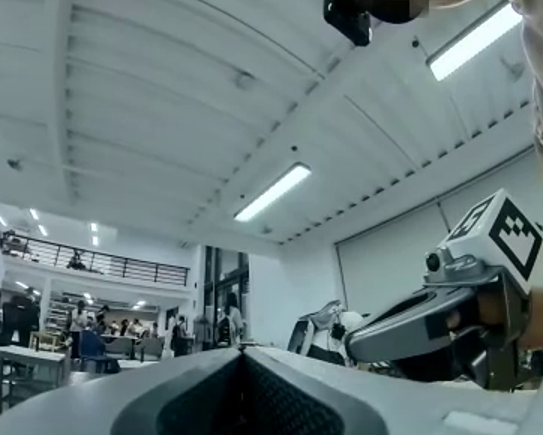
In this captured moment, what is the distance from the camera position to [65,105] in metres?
1.40

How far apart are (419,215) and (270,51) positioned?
2.75m

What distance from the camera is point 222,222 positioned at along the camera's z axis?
3521 millimetres

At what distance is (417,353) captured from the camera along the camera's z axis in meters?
0.14

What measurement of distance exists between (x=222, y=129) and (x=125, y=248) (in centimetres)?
361.9

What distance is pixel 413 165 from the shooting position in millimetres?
2686

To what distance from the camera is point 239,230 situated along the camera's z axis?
382.4 cm

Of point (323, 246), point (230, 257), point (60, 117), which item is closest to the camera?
point (60, 117)

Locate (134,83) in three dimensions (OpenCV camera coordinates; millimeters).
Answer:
(-1043, -1086, 1453)

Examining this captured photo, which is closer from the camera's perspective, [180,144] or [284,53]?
[284,53]

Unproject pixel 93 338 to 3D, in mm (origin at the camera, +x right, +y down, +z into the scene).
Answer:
(-2694, 1861, 2565)

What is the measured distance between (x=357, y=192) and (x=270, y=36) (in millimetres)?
2336

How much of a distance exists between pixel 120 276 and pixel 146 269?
54.7 cm

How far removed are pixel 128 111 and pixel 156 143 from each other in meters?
0.43

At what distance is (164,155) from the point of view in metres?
2.20

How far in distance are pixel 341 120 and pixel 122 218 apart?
10.380ft

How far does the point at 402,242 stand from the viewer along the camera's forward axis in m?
3.03

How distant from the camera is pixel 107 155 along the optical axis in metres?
2.03

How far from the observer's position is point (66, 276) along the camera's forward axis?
3.46m

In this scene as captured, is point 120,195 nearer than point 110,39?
No

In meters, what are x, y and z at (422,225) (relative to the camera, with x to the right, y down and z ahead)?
(2.062, 0.091, 2.866)

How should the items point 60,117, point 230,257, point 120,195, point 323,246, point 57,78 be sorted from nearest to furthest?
point 57,78 < point 60,117 < point 120,195 < point 323,246 < point 230,257

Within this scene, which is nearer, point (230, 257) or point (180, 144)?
point (180, 144)
